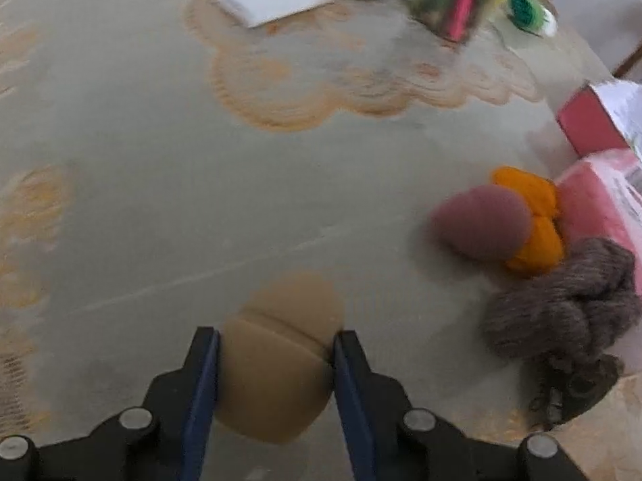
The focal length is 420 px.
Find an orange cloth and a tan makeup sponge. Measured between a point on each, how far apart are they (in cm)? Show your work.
Orange cloth: pixel (542, 250), depth ≈ 18.9 cm
Tan makeup sponge: pixel (276, 375), depth ≈ 11.1 cm
Gap in the image plane ≈ 14.8 cm
Depth gap = 18.9 - 11.1 = 7.8 cm
Total distance = √(gap in the image plane² + depth gap²) = √(14.8² + 7.8²) = 16.7 cm
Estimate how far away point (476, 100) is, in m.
0.26
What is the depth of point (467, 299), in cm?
19.1
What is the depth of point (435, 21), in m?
0.28
